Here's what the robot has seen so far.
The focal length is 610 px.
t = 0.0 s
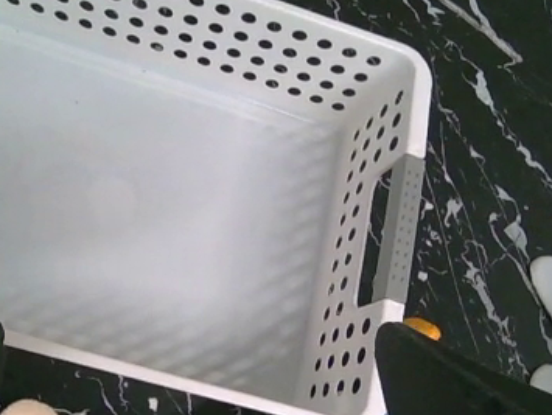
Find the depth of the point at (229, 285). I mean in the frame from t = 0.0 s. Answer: 35.5 cm
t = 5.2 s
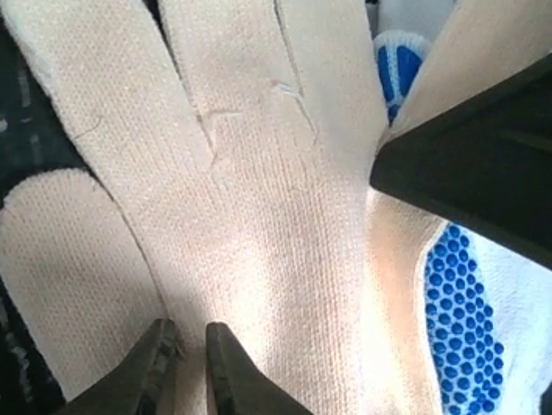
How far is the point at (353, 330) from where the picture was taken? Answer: 16.3 cm
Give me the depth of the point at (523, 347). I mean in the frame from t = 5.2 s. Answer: 20.9 cm
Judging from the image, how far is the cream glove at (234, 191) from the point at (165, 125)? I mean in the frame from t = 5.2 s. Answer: 2.3 cm
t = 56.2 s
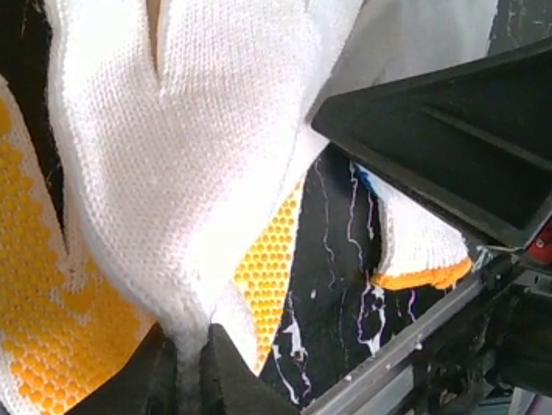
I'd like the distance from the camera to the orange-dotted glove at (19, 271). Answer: 15.2 cm
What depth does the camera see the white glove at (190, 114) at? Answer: 15.5 cm
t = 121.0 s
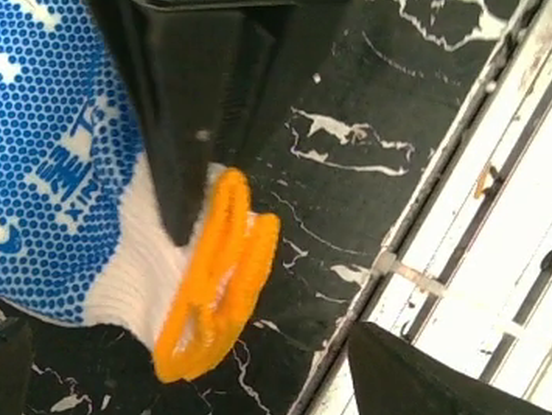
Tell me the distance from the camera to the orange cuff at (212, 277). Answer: 18.1 cm
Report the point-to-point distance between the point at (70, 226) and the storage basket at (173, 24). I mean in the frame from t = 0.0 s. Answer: 12.9 cm
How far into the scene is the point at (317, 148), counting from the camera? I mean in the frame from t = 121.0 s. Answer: 24.2 cm
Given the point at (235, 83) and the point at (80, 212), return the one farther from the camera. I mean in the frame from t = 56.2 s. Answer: The point at (235, 83)
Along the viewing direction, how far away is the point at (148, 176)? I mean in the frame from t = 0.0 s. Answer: 36.3 cm
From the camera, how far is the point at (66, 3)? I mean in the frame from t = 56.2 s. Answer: 14.2 cm
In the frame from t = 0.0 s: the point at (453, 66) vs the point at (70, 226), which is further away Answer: The point at (453, 66)
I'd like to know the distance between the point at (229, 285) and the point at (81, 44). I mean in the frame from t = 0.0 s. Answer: 17.4 cm
